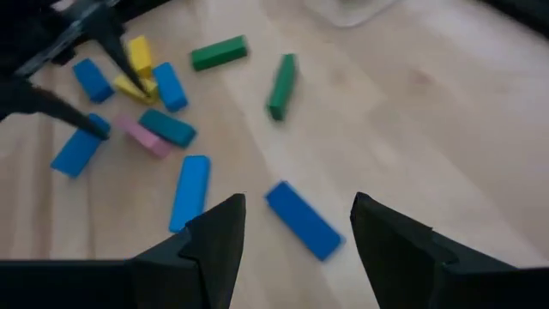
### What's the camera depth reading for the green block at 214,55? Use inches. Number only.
13.9

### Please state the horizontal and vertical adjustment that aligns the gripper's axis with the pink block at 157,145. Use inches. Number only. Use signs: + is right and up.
[-5.3, -1.4]

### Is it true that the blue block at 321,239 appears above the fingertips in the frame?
no

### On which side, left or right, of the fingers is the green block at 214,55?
left

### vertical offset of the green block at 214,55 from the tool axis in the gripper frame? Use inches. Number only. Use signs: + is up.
2.0

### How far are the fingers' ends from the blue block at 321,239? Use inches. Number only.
4.7

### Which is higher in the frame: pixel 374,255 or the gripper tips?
the gripper tips

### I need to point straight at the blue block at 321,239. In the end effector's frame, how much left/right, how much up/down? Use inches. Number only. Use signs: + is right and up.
[1.0, -3.2]

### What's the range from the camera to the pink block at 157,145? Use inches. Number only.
11.5

